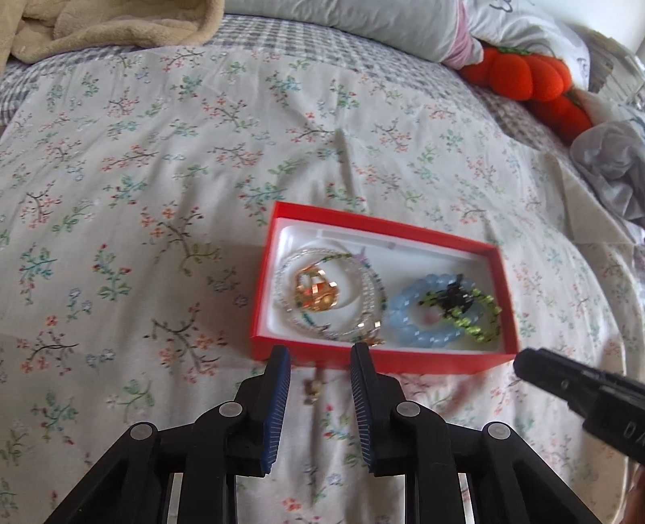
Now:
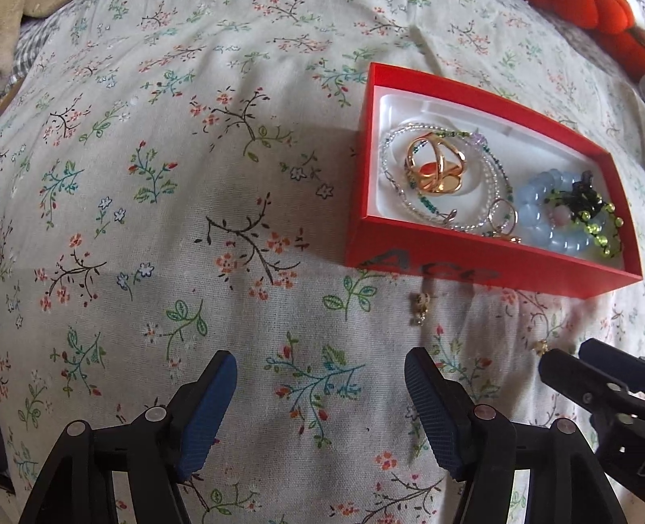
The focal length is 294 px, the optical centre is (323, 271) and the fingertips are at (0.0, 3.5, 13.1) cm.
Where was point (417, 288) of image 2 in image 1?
[311, 376]
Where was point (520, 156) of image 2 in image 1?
[401, 265]
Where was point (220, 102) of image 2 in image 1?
[165, 217]
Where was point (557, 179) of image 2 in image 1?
[433, 282]
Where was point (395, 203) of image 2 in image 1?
[285, 318]
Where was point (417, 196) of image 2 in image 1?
[301, 313]
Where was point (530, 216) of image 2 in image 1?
[399, 320]
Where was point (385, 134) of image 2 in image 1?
[283, 261]
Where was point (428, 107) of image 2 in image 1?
[321, 233]
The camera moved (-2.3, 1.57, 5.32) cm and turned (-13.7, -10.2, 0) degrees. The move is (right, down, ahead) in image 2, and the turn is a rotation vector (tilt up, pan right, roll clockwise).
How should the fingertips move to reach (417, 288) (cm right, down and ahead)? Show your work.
Same point in image 1: (311, 376)
Lens distortion: too large to triangulate
Estimated depth ~ 14.8 cm
Right of the camera ~ 4.9 cm
Down from the camera ~ 0.9 cm
Offset = (right, down, depth) - fingertips = (4.9, 0.9, 14.8) - (0.0, 3.5, 13.1) = (4.9, -2.6, 1.7) cm
Between the fingers? no
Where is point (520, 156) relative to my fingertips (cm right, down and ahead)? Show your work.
Same point in image 1: (401, 265)
Lens distortion: too large to triangulate
Estimated depth ~ 12.9 cm
Right of the camera ~ 11.1 cm
Down from the camera ~ -6.5 cm
Offset = (right, down, depth) - fingertips = (11.1, -6.5, 12.9) - (0.0, 3.5, 13.1) = (11.1, -10.0, -0.2) cm
Between the fingers? no
